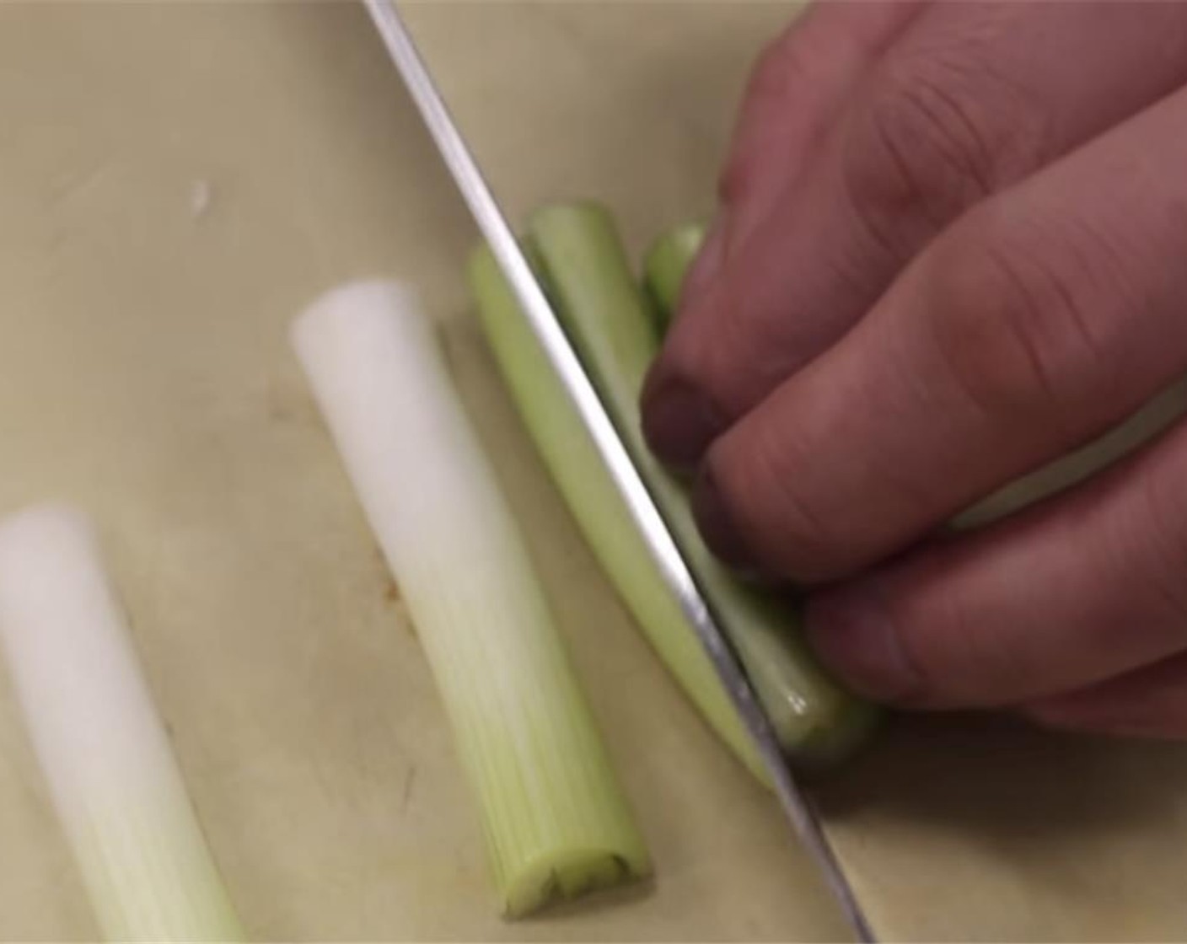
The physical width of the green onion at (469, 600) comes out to 12 millimeters.
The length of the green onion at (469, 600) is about 63 millimeters.
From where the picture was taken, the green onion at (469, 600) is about 241 millimeters away.
